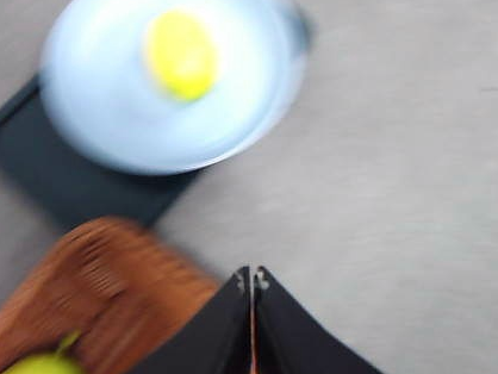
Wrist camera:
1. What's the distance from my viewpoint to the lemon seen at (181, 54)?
41.0 centimeters
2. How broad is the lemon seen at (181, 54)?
5.4 centimeters
